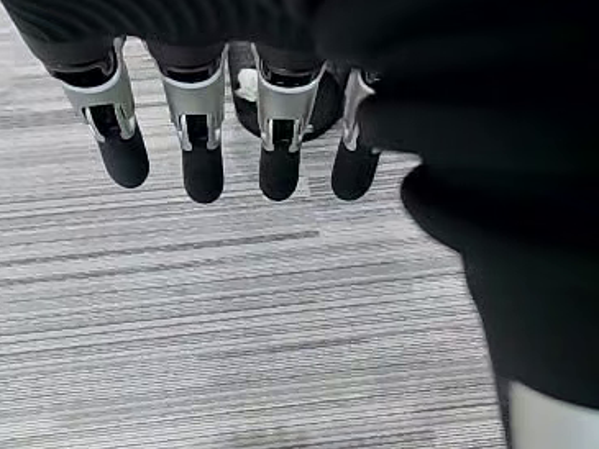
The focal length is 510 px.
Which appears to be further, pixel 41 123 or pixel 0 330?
pixel 41 123

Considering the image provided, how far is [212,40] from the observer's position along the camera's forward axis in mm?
84

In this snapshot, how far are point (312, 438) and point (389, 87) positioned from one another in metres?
0.51

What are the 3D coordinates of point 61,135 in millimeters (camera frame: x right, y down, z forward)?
(-345, -130, 733)

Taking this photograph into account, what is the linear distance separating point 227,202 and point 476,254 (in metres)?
0.64

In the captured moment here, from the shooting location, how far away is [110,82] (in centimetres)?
12.9

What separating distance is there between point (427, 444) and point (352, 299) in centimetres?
18.2

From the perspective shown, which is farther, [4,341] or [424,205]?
[4,341]

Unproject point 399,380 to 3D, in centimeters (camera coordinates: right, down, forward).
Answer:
(11.0, 17.4, 56.8)

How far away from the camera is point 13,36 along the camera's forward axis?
2.834ft

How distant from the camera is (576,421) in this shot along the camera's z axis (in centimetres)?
7.0

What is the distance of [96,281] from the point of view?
59.4cm

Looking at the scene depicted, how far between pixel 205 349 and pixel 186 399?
6.1 centimetres

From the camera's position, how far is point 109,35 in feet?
0.29

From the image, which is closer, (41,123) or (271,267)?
(271,267)

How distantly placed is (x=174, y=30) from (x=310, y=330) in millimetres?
533

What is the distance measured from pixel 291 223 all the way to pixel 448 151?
616 millimetres

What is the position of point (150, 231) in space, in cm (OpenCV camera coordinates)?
(-19.2, 0.9, 64.8)

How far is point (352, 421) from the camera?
535 mm

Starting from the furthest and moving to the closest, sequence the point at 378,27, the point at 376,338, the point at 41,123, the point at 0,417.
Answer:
the point at 41,123, the point at 376,338, the point at 0,417, the point at 378,27

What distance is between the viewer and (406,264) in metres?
0.66

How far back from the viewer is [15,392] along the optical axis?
1.658 feet

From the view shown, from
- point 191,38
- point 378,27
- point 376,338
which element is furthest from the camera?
point 376,338
